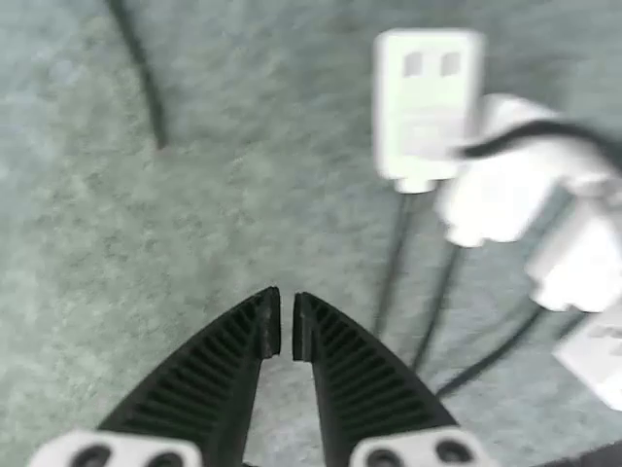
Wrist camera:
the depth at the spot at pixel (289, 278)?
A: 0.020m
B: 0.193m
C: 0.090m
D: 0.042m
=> B
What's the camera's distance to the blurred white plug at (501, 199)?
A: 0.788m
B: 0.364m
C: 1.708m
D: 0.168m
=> D
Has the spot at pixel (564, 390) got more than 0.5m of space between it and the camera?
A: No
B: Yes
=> A
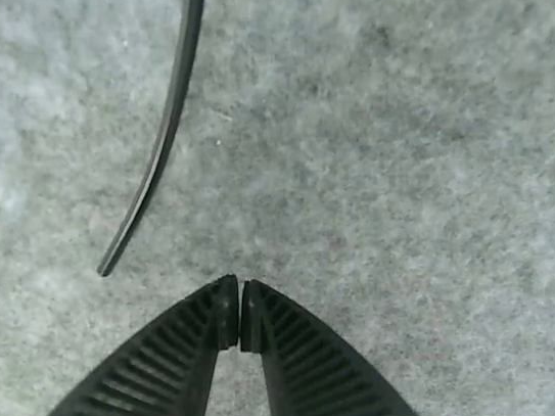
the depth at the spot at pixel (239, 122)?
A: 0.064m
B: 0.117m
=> B
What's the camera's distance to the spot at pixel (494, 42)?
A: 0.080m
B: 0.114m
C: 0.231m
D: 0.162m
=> B
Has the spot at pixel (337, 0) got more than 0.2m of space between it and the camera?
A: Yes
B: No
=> B
